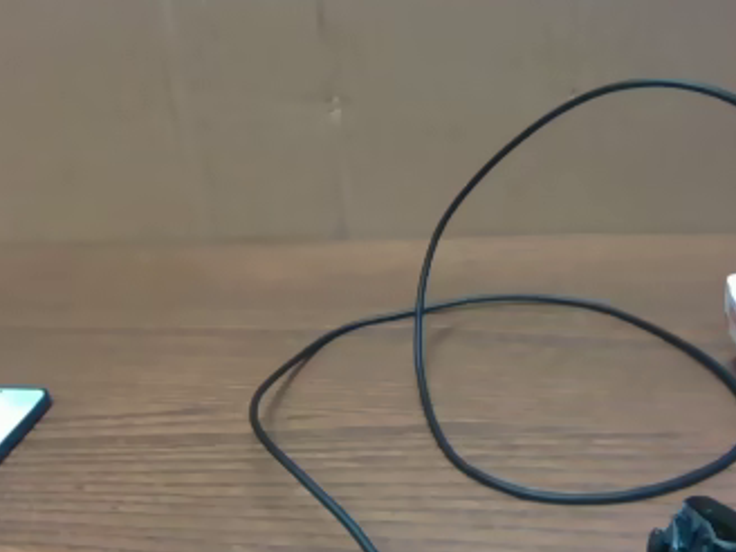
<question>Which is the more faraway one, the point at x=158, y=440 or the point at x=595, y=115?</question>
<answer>The point at x=595, y=115</answer>
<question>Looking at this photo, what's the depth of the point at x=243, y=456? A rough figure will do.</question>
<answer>Approximately 400mm</answer>
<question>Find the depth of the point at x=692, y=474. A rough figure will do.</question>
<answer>Approximately 354mm</answer>
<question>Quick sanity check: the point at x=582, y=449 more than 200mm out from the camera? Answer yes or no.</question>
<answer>Yes</answer>
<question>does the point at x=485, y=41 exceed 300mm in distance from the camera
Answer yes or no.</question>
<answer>Yes</answer>
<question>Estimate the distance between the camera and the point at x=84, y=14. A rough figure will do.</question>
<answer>Approximately 624mm</answer>
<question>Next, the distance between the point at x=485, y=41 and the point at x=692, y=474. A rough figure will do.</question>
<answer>Approximately 355mm</answer>
